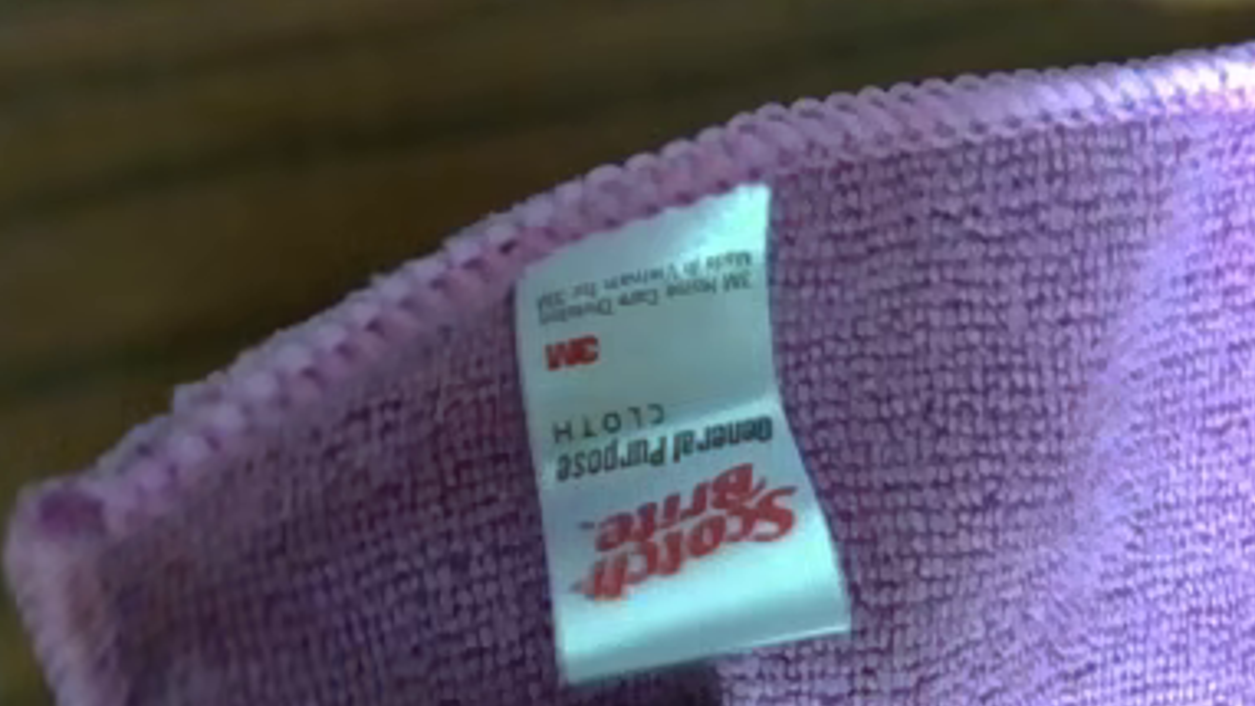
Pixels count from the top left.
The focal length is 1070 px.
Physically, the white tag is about 4 centimetres in length.
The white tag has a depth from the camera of 9 centimetres.
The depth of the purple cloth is 11 centimetres.
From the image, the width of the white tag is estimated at 2 centimetres.
